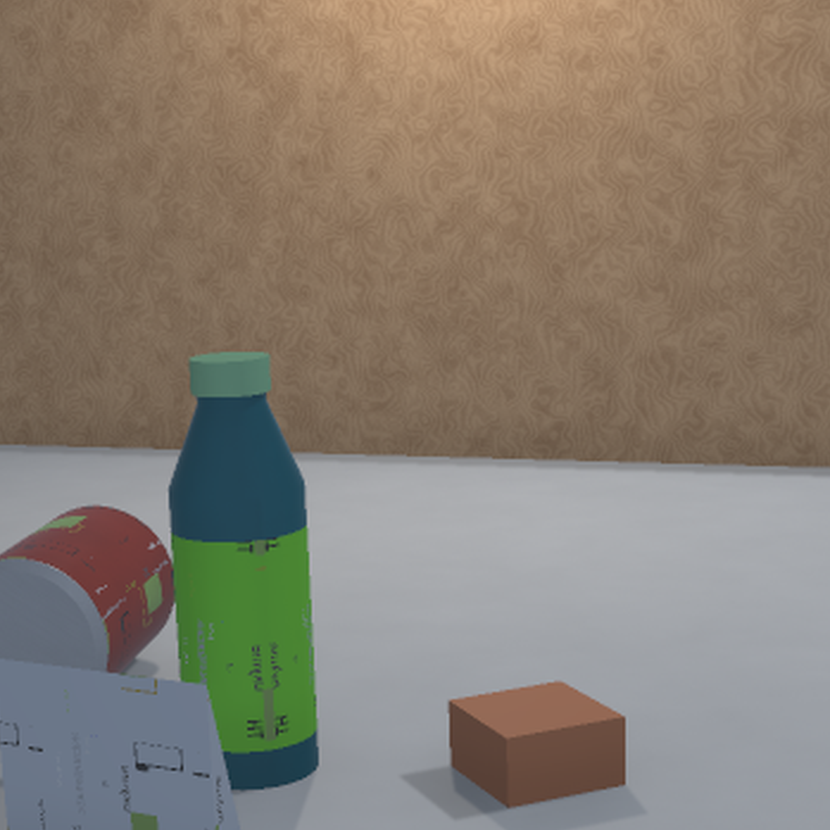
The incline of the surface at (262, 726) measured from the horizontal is 90 deg.
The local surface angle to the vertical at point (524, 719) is 90 deg.
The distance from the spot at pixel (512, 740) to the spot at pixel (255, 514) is 0.122 meters.
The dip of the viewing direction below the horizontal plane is 9 deg.
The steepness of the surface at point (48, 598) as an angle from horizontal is 89 deg.
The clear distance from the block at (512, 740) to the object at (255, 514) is 0.051 meters.
